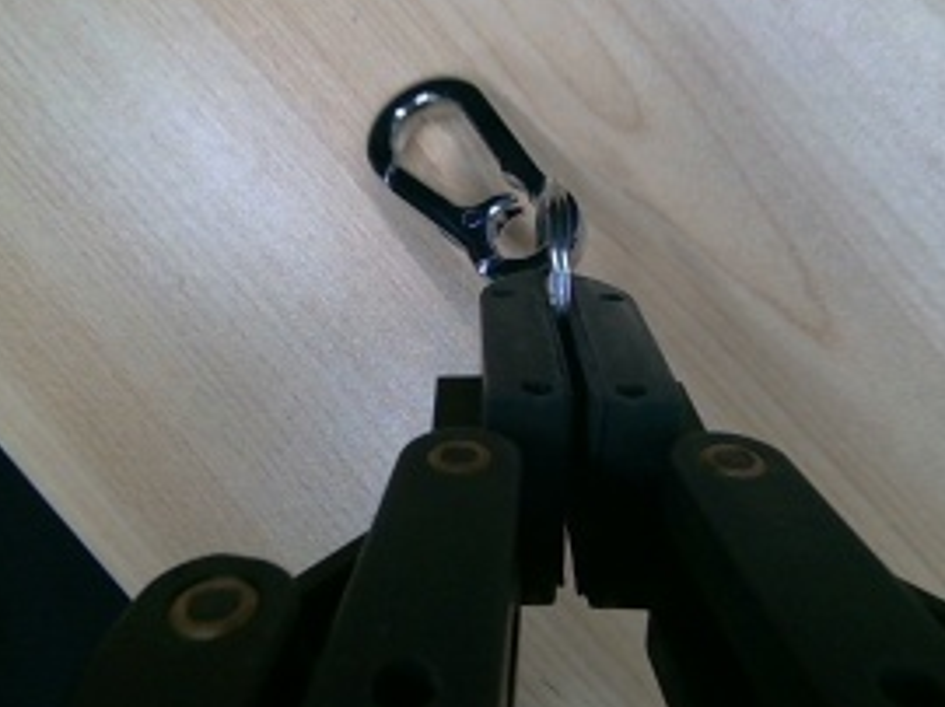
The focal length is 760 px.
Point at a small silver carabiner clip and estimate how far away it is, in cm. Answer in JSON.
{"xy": [470, 222], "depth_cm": 13.6}
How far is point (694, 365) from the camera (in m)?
0.134
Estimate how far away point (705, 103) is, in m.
0.132
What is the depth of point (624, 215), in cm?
13.5
